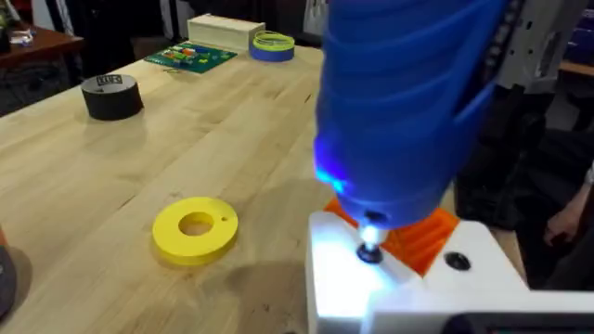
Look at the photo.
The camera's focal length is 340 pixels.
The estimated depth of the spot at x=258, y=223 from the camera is 394 millimetres.
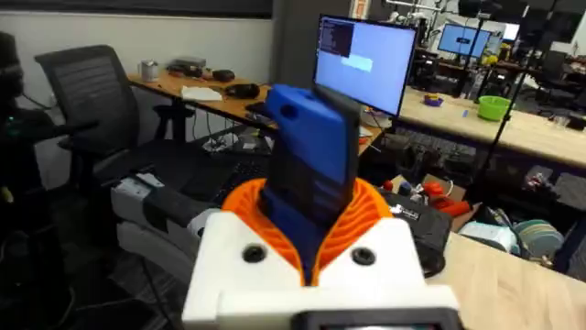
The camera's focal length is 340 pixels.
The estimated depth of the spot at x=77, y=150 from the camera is 1379 millimetres.
